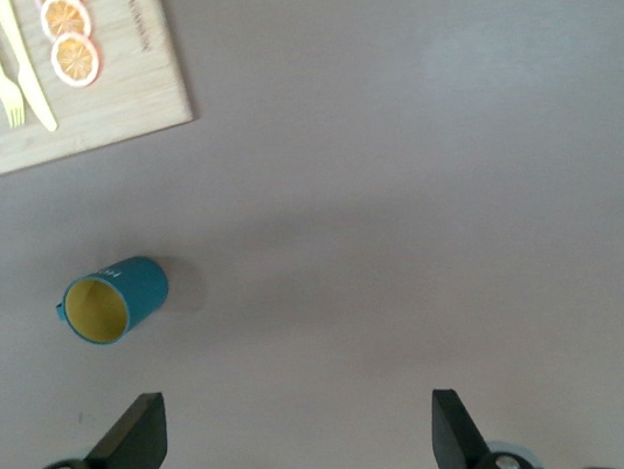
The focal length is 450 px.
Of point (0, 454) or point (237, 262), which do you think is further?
point (0, 454)

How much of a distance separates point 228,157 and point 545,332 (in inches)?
16.98

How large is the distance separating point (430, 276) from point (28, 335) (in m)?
0.564

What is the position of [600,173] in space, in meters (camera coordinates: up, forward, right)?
(0.066, 0.476, 0.313)

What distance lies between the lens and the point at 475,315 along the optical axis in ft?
1.757

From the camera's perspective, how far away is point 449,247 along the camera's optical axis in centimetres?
52.3

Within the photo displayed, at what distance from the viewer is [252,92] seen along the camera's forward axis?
0.522 metres

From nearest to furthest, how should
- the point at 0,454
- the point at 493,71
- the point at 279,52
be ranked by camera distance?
the point at 493,71, the point at 279,52, the point at 0,454

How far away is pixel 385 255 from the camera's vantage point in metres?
0.538

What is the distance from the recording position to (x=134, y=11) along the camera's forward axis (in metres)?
0.507

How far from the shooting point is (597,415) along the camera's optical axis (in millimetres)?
537

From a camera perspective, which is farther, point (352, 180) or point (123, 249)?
point (123, 249)

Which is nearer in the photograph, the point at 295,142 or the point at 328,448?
the point at 295,142

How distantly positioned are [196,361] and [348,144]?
35.3cm

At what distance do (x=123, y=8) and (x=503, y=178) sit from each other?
465 millimetres

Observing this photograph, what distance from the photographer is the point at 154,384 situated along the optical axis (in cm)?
63.6

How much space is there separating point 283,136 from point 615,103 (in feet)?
1.176

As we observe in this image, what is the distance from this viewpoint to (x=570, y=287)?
508 mm

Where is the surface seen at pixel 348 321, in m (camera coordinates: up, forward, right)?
(-0.108, 0.565, 0.046)

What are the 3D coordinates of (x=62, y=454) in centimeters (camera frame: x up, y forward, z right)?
(-33.2, 69.2, -37.7)

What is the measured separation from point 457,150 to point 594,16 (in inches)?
7.32

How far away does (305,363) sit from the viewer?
58.8cm

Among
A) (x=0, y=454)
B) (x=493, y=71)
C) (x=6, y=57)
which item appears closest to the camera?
(x=493, y=71)
